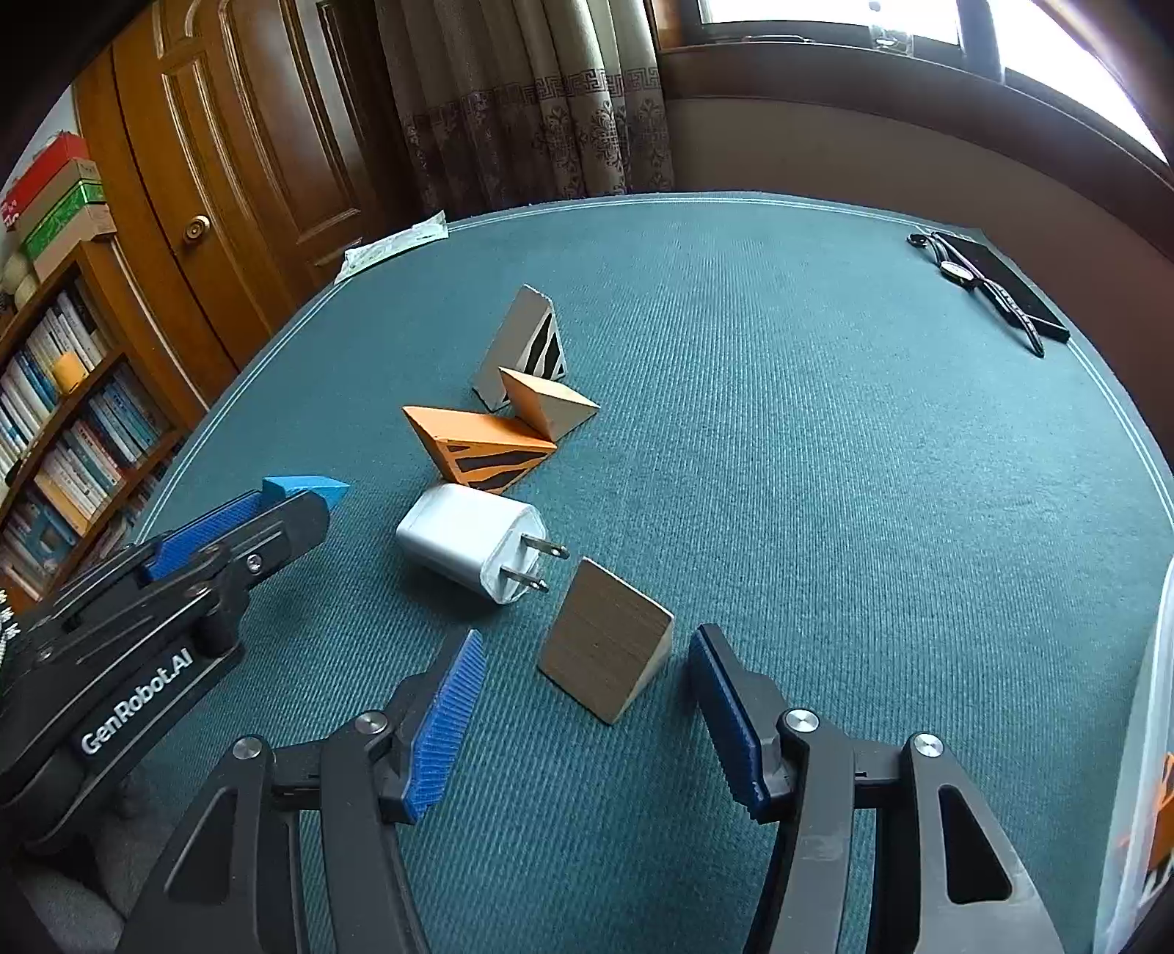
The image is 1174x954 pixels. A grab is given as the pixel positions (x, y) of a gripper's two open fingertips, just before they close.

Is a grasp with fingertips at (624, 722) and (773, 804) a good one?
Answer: No

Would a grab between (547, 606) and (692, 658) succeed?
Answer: Yes

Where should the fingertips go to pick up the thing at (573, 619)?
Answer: [[547, 602], [688, 680]]

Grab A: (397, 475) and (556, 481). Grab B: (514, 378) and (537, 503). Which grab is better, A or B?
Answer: A

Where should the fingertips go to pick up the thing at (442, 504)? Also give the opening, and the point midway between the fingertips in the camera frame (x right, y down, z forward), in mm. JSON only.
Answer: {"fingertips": [[409, 478], [553, 468]], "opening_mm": 61, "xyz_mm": [-43, -15, 166]}

